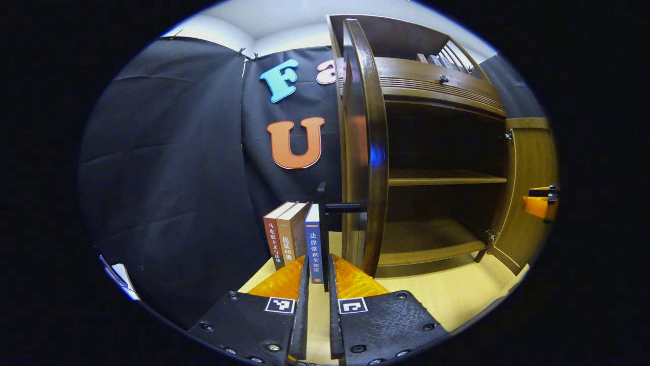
Of the two, point (x=452, y=253) and point (x=449, y=139), the one nearest the camera is point (x=452, y=253).
Depth comparison of point (x=243, y=117) and point (x=409, y=136): the farther is point (x=243, y=117).
Looking through the camera, point (x=219, y=246) is about 61.0cm away.
Behind point (x=433, y=253), at a greater camera distance, sits point (x=201, y=201), by 13.5cm.
Measured in 3D, the distance from point (x=219, y=246) to point (x=449, y=139) is 119.6cm.
